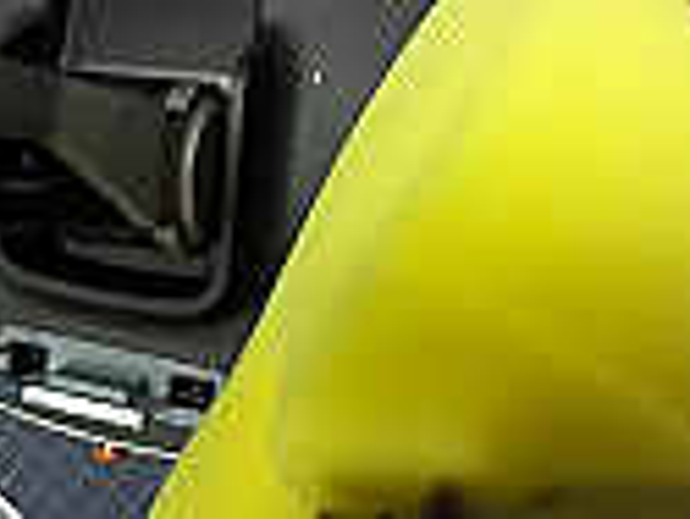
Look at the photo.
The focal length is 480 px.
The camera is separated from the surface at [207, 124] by 304 millimetres.
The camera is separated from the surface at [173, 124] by 278 millimetres.
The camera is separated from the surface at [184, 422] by 389 millimetres.
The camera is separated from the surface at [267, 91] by 367 millimetres.
